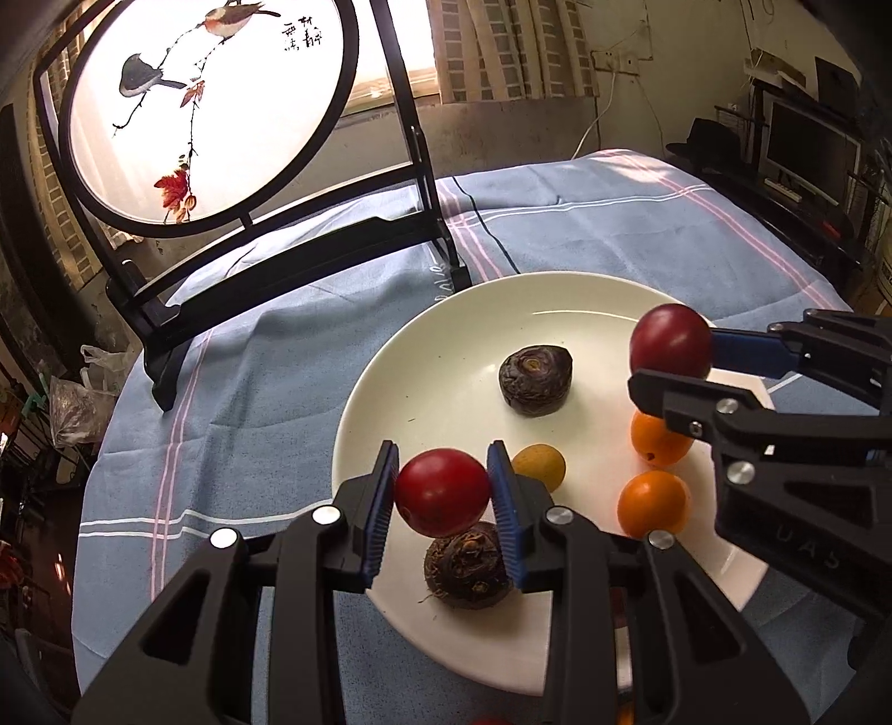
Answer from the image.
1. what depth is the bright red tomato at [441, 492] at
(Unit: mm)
About 96 millimetres from the camera.
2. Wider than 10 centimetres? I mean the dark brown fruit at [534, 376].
nope
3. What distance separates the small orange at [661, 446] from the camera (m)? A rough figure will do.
Around 0.14 metres.
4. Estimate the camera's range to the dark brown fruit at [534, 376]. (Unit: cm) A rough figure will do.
Its depth is about 19 centimetres.
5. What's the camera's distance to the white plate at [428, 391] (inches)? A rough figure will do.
The white plate at [428, 391] sits about 9 inches away.
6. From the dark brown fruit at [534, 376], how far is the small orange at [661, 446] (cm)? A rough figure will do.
Just about 8 centimetres.
